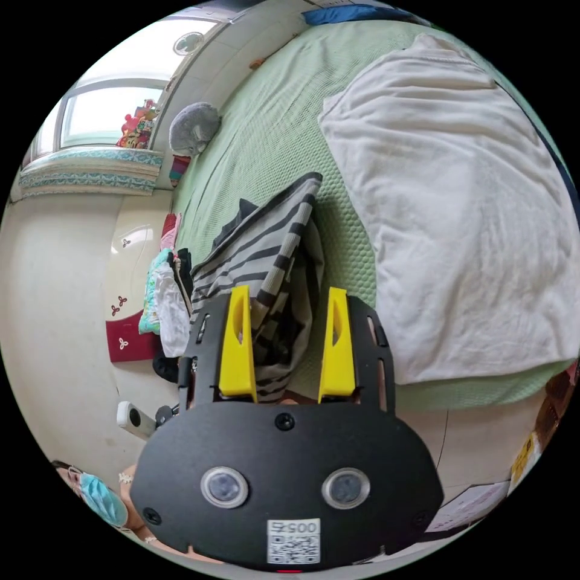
Prompt: the spot at (222, 153) vs the spot at (174, 223), which is further away
Response: The spot at (174, 223).

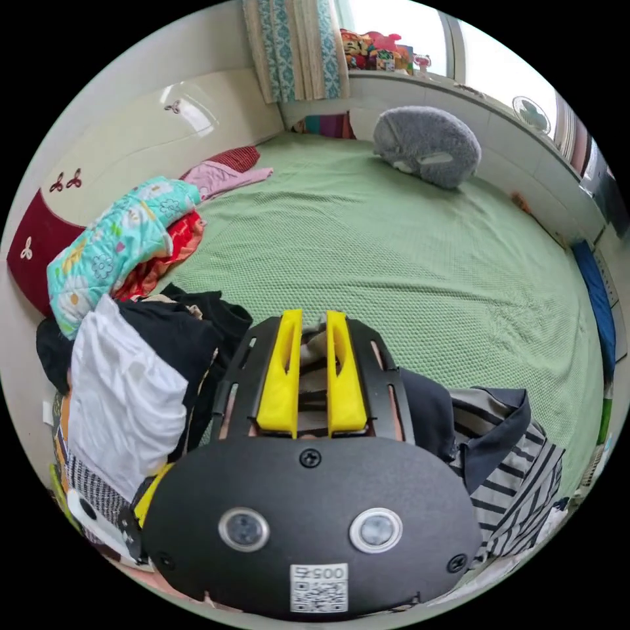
Prompt: the spot at (440, 260) vs the spot at (350, 189), which is further away
Response: The spot at (350, 189).

